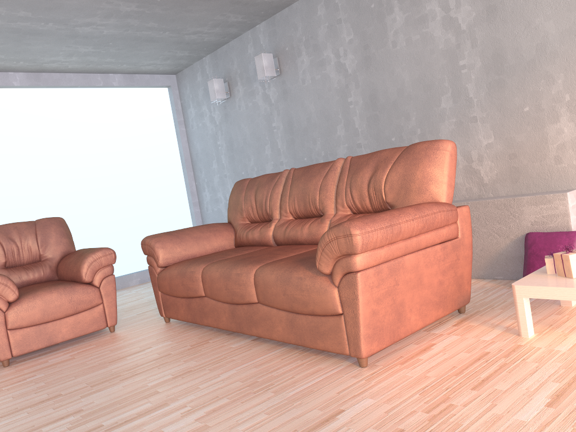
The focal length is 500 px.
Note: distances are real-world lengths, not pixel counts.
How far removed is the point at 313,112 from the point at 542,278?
110 inches

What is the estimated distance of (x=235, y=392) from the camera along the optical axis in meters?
2.16

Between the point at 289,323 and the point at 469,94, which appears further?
the point at 469,94

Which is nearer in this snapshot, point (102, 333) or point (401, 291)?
point (401, 291)

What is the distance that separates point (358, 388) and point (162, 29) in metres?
3.87

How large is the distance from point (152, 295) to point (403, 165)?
3152 millimetres

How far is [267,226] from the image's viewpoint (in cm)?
355

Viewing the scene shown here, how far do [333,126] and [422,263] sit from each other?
2292 mm

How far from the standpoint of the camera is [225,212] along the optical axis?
19.7 feet

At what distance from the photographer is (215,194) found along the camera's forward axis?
6083mm

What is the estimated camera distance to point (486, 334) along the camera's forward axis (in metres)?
2.35

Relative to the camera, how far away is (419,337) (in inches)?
96.6

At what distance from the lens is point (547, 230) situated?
3.01 meters

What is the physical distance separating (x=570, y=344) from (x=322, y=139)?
291 cm

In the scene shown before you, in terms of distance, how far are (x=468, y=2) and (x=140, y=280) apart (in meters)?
4.46

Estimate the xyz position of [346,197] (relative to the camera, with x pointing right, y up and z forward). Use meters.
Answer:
(0.35, 0.11, 3.02)

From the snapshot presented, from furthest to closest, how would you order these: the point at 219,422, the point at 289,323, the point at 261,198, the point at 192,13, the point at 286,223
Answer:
the point at 192,13 → the point at 261,198 → the point at 286,223 → the point at 289,323 → the point at 219,422

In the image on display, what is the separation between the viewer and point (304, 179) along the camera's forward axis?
3.35 metres

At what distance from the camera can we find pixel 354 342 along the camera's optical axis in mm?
2167

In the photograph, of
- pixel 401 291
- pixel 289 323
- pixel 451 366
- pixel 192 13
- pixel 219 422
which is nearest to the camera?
pixel 219 422

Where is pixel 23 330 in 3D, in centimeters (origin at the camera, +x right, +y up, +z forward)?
(-173, -75, 326)

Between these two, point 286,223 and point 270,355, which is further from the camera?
point 286,223

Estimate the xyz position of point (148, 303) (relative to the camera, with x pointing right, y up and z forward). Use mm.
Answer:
(-1277, -799, 4558)
